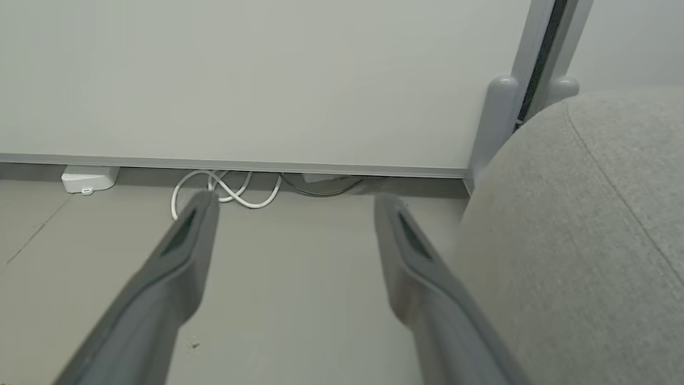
The estimated depth of the surface at (178, 267) from the camera is 7.7 cm.
The estimated depth of the surface at (94, 222) from the camera is 66.3 cm.
The estimated depth of the surface at (558, 27) from the camera is 54.4 cm.
The estimated depth of the surface at (123, 269) from the camera is 58.6 cm.
The estimated depth of the surface at (38, 266) from the camera is 58.0 cm.
The estimated depth of the surface at (326, 324) from the camera is 53.7 cm.
